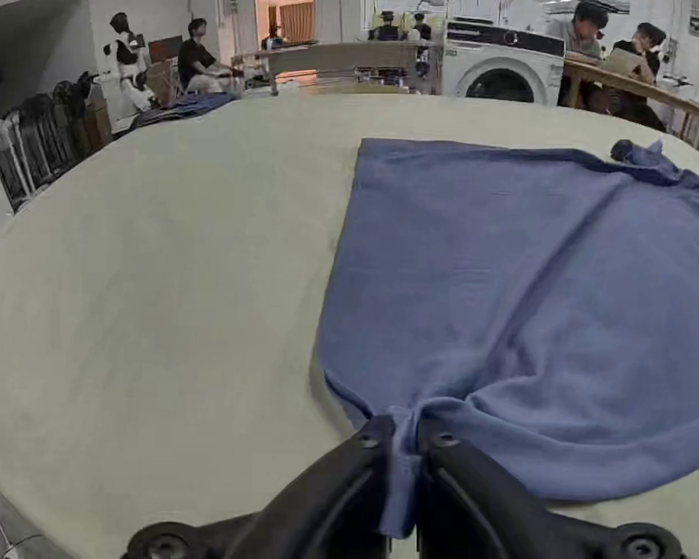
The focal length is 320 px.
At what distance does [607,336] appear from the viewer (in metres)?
0.18

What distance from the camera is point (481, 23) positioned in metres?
1.07

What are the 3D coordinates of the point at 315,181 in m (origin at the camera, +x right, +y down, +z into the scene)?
(-0.043, -0.118, 0.384)

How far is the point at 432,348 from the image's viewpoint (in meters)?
0.19

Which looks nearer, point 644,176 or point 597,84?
point 644,176

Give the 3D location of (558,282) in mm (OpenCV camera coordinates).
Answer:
(164, 3, 220)

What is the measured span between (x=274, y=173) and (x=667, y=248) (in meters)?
0.49

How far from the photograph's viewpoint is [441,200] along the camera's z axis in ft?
1.05

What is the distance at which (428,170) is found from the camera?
0.37m

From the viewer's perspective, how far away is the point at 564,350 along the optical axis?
17.5cm

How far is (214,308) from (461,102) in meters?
0.89

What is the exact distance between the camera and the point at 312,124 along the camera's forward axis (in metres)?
0.61

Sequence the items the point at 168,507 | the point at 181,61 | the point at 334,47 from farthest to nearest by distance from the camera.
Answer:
the point at 181,61 > the point at 334,47 > the point at 168,507

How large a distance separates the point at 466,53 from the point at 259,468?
1580 millimetres

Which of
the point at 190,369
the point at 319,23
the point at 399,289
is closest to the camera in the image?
the point at 190,369

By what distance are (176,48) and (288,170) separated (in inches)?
218.85

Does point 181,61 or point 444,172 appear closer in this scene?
point 444,172

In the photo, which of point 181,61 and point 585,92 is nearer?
point 585,92

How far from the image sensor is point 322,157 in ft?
1.47

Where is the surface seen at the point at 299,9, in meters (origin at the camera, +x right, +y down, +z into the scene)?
(-1.143, -5.011, 4.727)

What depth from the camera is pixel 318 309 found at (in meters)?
0.23

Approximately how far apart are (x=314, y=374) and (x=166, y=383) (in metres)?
0.10

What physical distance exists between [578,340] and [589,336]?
0.037 ft
